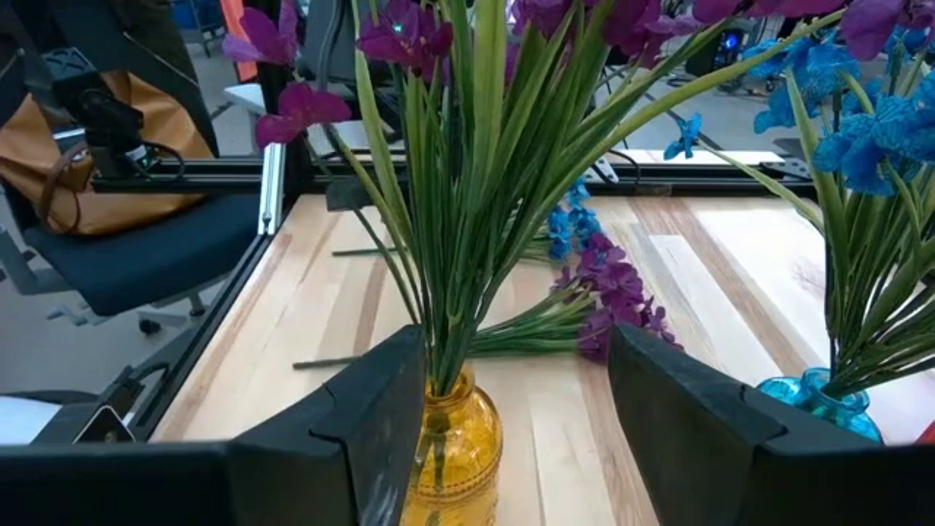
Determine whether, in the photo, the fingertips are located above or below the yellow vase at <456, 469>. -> Above
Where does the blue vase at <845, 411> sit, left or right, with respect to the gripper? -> Right
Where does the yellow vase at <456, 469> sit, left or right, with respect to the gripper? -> Left
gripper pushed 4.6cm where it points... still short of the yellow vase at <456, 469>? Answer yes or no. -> Yes
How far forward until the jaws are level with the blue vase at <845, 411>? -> 10.3cm
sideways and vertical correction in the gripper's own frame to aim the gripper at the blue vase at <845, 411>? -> Right by 18.0cm, down by 9.8cm
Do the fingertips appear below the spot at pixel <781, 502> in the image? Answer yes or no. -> No
